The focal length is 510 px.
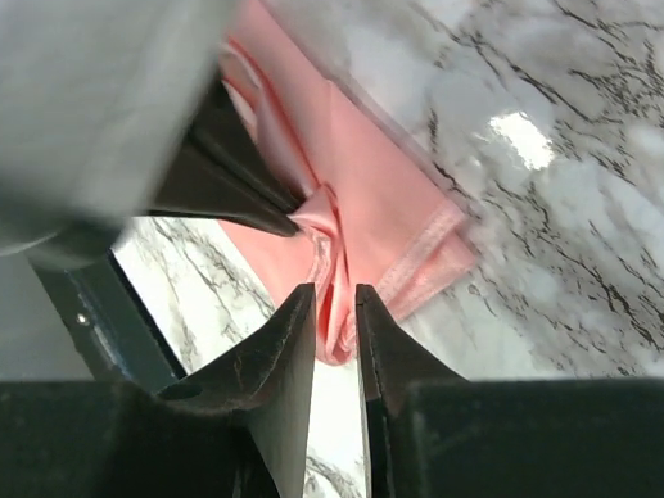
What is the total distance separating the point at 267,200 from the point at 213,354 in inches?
6.10

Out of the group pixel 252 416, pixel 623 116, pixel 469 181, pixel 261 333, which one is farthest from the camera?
pixel 469 181

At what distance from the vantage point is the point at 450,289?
0.180 metres

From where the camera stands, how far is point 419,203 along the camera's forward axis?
0.561ft

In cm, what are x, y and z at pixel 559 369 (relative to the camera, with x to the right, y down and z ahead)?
(7.4, 3.9, 16.2)

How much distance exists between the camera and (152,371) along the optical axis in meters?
0.369

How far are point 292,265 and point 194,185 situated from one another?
80mm

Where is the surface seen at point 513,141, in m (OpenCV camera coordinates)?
(0.055, -0.033, 0.150)

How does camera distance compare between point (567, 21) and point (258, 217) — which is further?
point (258, 217)

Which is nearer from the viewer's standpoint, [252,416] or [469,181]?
[252,416]

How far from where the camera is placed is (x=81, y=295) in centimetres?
41.0

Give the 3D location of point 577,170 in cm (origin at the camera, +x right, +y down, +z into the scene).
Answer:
(7.0, -2.3, 14.0)

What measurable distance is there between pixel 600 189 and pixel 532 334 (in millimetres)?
53

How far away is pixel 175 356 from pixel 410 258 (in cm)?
22.0

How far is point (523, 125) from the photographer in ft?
0.480

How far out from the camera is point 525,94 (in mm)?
143

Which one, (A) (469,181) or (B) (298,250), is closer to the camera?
(A) (469,181)

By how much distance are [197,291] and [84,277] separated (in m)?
0.155

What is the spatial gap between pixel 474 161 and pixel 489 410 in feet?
0.452

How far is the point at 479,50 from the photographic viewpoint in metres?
0.148

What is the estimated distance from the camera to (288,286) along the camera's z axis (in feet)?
0.722

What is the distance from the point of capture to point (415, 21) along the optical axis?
159mm

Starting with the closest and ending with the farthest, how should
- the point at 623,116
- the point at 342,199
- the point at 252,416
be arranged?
1. the point at 252,416
2. the point at 623,116
3. the point at 342,199
